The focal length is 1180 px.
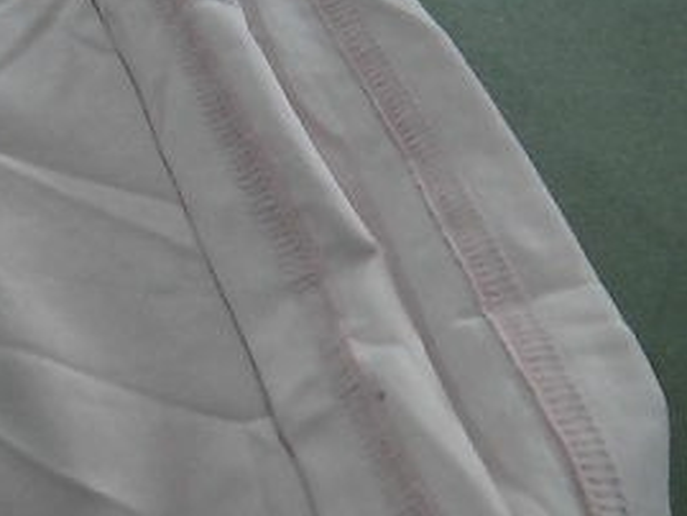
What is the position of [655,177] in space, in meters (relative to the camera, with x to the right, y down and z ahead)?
(0.060, -0.015, 0.234)

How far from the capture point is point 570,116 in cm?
24.2

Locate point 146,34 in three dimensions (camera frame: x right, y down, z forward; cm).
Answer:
(-4.2, -4.8, 25.5)

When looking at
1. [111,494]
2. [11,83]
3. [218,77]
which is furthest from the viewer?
[11,83]

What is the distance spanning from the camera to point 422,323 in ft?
0.669

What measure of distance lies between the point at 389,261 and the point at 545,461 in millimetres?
46

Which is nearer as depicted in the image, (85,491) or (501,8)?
(85,491)

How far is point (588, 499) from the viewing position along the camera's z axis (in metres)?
0.184

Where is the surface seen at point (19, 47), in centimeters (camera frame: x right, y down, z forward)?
(-7.4, -4.8, 27.1)

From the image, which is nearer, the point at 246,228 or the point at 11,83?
the point at 246,228

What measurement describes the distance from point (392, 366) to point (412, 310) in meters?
0.012

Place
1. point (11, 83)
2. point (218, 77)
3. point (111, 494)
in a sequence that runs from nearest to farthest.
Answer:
point (111, 494) < point (218, 77) < point (11, 83)

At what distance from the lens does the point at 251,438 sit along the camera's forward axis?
213 millimetres

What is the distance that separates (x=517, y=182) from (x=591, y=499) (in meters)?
0.062

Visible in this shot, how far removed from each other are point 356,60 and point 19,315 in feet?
0.285

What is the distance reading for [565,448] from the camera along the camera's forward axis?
18.8 cm

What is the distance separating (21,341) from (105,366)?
2.2cm

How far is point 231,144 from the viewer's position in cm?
23.3

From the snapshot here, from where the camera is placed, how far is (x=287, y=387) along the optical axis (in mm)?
208

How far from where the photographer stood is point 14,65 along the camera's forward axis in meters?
0.269

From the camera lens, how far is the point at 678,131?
0.777 ft

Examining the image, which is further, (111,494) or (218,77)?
(218,77)

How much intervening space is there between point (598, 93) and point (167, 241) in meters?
0.092
